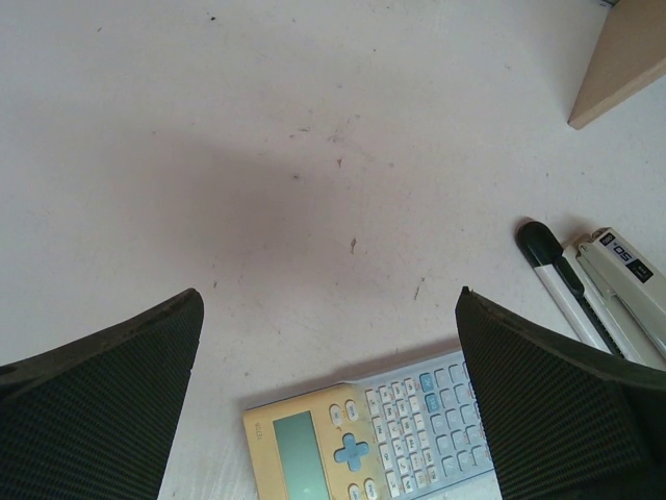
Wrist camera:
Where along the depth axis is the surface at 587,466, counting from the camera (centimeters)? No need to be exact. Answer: 8 cm
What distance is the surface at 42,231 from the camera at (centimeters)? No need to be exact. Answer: 25 cm
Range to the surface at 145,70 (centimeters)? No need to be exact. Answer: 29 cm
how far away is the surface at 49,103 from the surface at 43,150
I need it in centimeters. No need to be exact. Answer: 3 cm
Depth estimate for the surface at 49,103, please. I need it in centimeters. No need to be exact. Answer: 27 cm
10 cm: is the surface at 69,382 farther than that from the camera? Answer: no
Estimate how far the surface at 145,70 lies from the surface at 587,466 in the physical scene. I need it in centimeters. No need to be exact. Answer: 33 cm
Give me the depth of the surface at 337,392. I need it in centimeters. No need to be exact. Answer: 25 cm
